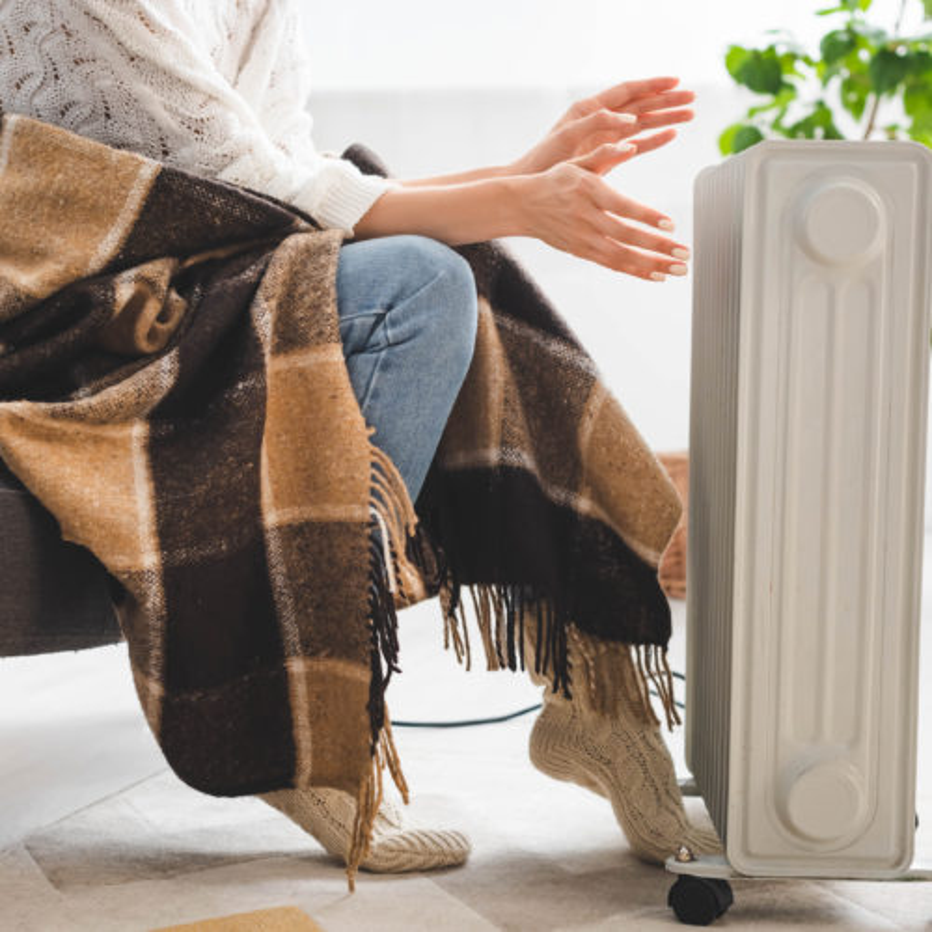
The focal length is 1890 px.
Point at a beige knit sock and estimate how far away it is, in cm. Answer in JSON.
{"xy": [616, 761], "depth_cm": 151.8}
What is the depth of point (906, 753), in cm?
132.9
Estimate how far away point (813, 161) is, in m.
1.297
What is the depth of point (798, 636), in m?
1.324
